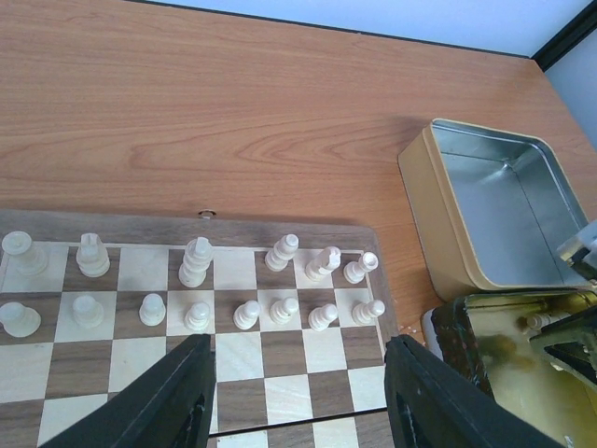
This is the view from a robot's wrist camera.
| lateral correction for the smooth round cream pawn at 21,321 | left |
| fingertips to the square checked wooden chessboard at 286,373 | 16.1 cm |
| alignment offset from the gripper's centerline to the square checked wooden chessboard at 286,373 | left: 0.8 cm, then down: 12.0 cm |
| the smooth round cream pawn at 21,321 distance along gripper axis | 8.0 cm |
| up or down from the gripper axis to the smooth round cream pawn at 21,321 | down |
